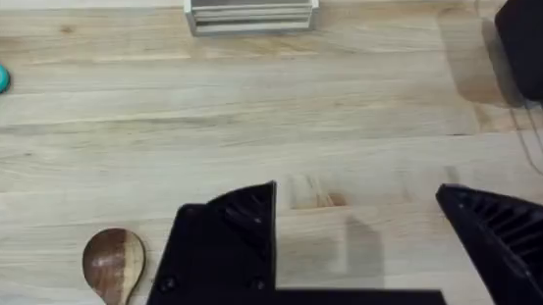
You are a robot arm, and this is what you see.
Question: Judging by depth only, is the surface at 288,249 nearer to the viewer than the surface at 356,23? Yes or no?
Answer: yes

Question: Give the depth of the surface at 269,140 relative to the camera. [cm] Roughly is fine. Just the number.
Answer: 49

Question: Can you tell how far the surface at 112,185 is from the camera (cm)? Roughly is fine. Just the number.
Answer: 47

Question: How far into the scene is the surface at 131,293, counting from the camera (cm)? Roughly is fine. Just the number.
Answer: 42

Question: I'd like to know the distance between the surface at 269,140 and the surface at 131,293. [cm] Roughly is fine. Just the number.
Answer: 26

